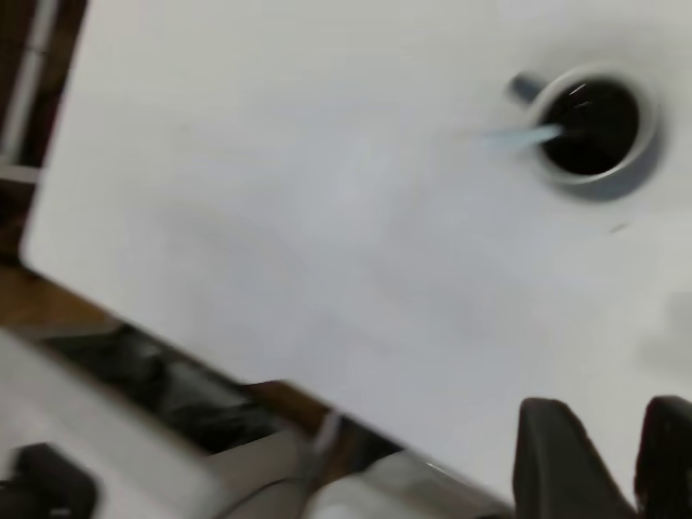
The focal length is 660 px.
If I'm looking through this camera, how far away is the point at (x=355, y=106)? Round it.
The depth is 0.65 m.
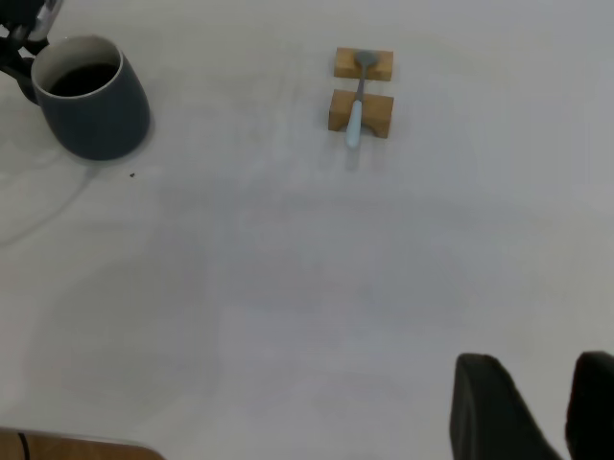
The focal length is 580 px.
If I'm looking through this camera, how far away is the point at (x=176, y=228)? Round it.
The depth is 0.53 m.
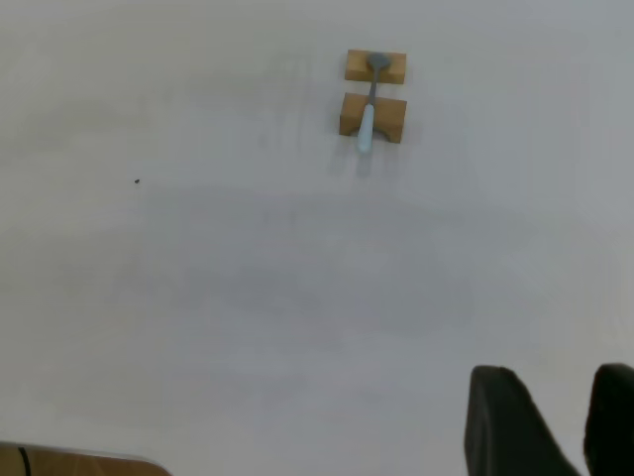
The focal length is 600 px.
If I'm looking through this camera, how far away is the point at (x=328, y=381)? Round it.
The depth is 0.47 m.
